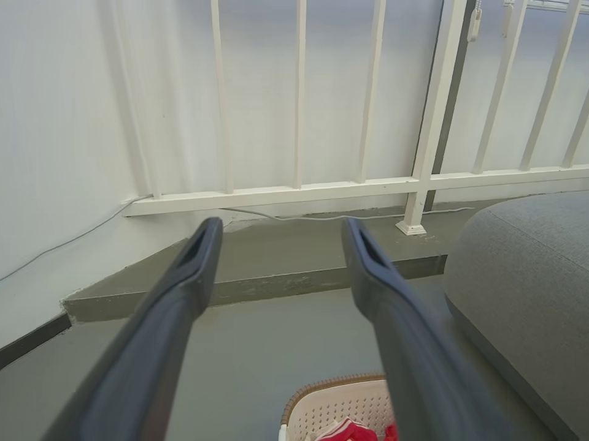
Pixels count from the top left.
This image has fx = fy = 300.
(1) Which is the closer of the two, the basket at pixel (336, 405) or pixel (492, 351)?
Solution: the basket at pixel (336, 405)
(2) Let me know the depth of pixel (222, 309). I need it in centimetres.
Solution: 78.3 centimetres
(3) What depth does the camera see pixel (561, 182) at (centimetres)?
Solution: 114.6 centimetres
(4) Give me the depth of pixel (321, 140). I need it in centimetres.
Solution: 106.3 centimetres
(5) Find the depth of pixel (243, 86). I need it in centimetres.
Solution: 91.6 centimetres
